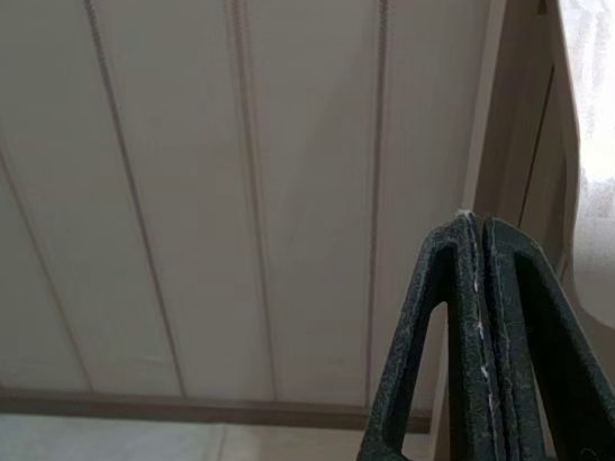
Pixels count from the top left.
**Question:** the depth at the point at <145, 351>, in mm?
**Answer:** Depth: 1068 mm.

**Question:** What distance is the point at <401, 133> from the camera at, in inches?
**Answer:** About 28.6 in.

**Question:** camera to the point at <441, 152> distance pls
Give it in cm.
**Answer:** I'd say 73.4 cm.

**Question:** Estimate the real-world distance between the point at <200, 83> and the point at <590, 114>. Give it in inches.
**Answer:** Around 19.0 in, point to point.

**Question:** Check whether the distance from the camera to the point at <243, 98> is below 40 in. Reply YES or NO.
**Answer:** YES

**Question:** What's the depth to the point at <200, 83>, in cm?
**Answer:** It's about 72.4 cm away.

